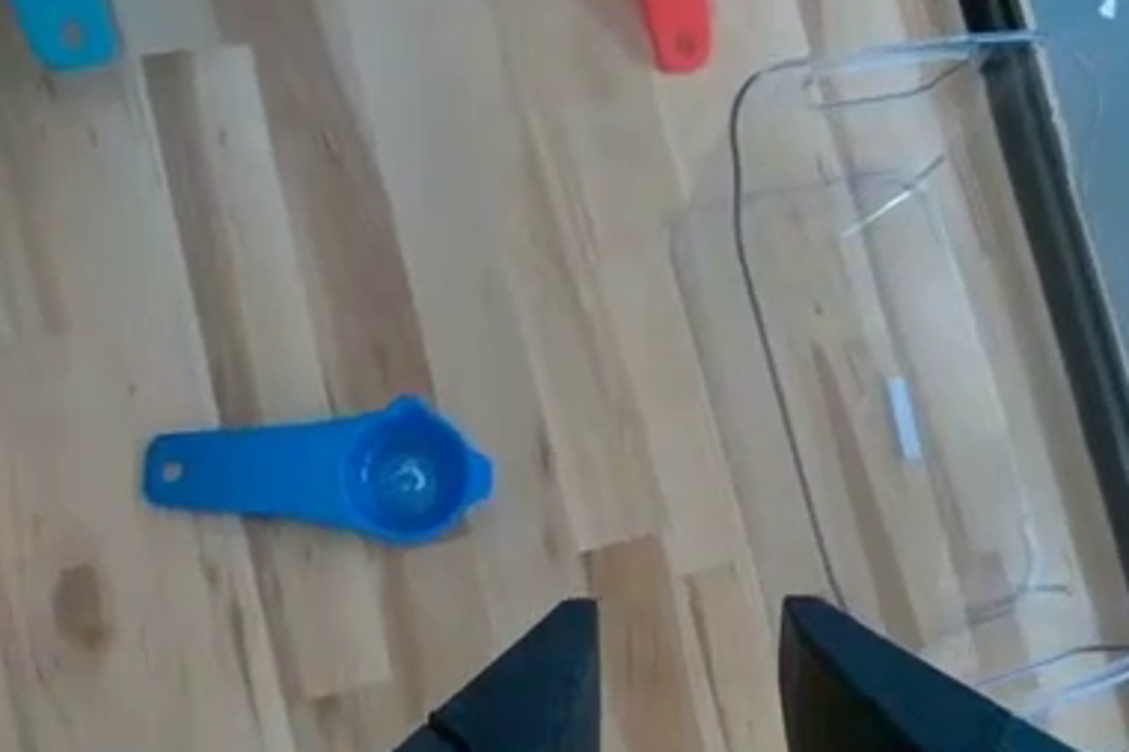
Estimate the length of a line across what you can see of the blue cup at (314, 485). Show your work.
Actual size ≈ 12.6 cm
Endpoints: (168, 508), (488, 459)
Size in the image = √((488 - 168)² + (508 - 459)²) = 324 px
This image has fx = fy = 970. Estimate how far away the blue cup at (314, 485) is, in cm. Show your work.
Depth = focal length × actual size / size in the image = 970 × 12.6 / 324 = 37.7 cm
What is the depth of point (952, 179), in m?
0.50
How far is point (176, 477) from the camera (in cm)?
38.3
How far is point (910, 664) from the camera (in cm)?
8.6
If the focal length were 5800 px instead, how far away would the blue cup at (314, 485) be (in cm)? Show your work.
Depth = focal length × actual size / size in the image = 5800 × 12.6 / 324 = 225.6 cm
